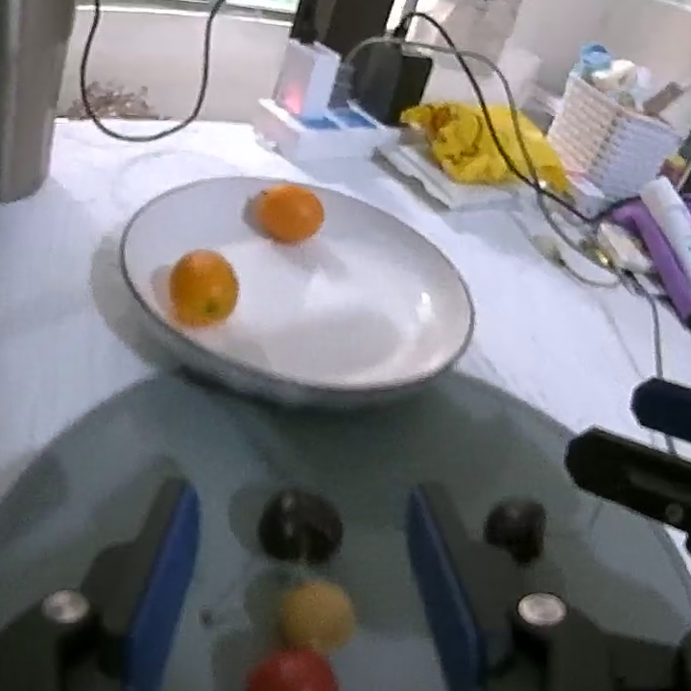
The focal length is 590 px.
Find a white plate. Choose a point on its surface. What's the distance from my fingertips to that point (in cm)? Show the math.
Where the fingertips would meet: at (294, 502), depth ≈ 13.1 cm
White plate: at (358, 315), depth ≈ 30.6 cm
Forward = object depth - fingertip depth = 30.6 - 13.1 = 17.5 cm
Right of the fingertips ≈ 3.3 cm
Down from the fingertips ≈ -5.3 cm
Total distance = √(forward² + right² + down²) = √(17.5² + 3.3² + (-5.3)²) = 18.6 cm
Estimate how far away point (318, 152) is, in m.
0.44
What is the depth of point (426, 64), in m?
0.45
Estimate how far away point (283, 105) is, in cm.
45.3
